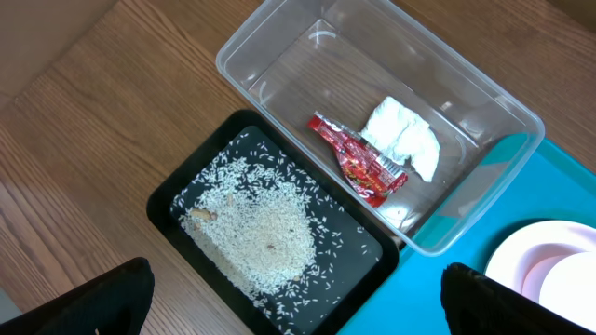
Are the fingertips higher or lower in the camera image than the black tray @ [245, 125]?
Lower.
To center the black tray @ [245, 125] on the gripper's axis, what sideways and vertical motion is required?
Left 7 centimetres and down 6 centimetres.
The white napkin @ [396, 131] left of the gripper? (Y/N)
N.
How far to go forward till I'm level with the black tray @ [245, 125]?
~33 centimetres.
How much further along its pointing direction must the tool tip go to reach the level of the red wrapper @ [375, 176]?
~25 centimetres.
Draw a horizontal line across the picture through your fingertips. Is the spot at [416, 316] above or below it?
Below.
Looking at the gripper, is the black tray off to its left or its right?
Left.
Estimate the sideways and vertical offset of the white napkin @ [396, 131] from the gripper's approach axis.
Right 12 centimetres and down 5 centimetres.
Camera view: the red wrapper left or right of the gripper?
Right.
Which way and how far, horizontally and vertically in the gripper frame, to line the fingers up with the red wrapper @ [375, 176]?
Right 9 centimetres and down 10 centimetres.
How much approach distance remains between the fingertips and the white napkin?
~28 centimetres.
